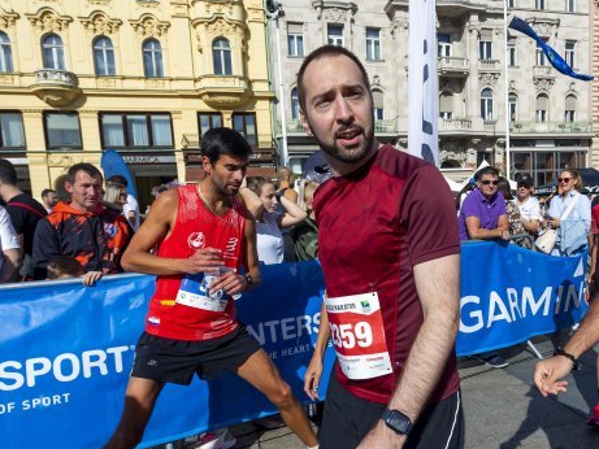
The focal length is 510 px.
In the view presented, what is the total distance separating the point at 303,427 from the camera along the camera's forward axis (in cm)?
310

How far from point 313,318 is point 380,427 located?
2654mm

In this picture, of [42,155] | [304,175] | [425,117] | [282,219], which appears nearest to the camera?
[425,117]

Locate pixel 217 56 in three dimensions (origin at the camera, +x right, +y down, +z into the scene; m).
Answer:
(-4.36, -9.32, 30.64)

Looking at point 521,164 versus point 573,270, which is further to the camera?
point 521,164

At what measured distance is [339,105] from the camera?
1770 mm

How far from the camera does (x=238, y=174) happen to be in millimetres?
3175

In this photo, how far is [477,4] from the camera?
33.6 metres

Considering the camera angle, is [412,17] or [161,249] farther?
[412,17]

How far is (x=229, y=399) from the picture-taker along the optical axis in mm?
3687

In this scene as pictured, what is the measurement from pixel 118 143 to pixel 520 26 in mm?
23324

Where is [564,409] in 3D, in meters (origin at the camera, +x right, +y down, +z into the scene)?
(2.15, 1.50, 3.78)

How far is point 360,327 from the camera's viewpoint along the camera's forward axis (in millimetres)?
1790

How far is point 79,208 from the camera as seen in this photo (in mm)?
4538

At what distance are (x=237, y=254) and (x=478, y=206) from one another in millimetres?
4033

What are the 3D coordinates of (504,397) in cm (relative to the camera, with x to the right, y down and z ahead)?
(177, 149, 410)

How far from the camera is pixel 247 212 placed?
135 inches

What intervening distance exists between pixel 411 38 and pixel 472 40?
33.0 metres

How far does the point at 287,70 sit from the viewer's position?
3290 cm

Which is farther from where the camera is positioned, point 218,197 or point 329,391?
point 218,197

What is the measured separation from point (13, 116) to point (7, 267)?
29070 mm

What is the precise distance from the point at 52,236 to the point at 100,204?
0.44 m

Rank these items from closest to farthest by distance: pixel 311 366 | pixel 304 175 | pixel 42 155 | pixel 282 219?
pixel 311 366
pixel 282 219
pixel 304 175
pixel 42 155
